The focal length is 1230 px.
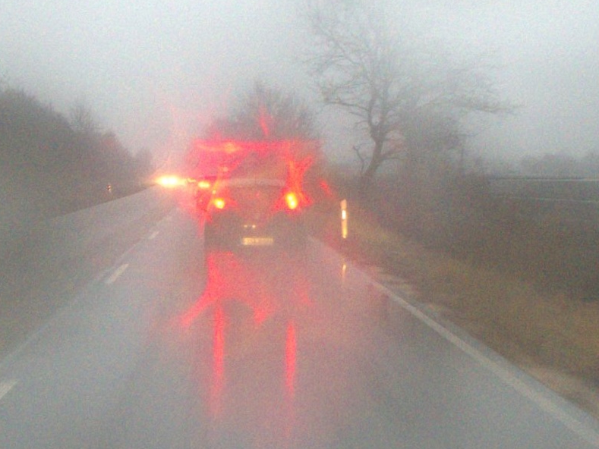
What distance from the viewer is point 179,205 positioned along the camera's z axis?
47.3 meters

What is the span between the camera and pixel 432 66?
168 feet

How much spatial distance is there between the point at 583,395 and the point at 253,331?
9907 millimetres

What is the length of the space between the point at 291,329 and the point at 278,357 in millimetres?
441

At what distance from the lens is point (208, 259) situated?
735 inches

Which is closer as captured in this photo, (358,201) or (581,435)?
(581,435)

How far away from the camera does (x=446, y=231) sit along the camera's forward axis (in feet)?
106

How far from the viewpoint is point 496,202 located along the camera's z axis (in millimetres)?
28933

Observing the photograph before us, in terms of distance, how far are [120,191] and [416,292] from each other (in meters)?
63.3

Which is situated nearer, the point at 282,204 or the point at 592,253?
the point at 282,204

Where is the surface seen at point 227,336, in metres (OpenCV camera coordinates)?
(-1.09, 1.61, 18.61)

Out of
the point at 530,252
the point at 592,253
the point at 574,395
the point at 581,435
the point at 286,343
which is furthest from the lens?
the point at 530,252

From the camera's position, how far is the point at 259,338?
735 inches

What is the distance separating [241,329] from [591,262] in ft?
23.4

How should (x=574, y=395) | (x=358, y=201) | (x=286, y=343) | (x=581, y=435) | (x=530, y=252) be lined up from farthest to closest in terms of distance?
(x=358, y=201)
(x=530, y=252)
(x=286, y=343)
(x=574, y=395)
(x=581, y=435)

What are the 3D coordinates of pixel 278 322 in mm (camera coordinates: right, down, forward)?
(-327, 1418, 18632)

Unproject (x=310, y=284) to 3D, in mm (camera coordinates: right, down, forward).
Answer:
(166, 856, 18572)

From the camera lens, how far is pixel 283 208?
18.7 metres

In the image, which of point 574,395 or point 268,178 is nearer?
point 574,395

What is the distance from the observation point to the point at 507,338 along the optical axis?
1212cm

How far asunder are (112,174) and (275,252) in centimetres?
6071

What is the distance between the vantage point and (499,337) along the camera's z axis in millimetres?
11999

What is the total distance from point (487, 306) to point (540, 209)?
942cm
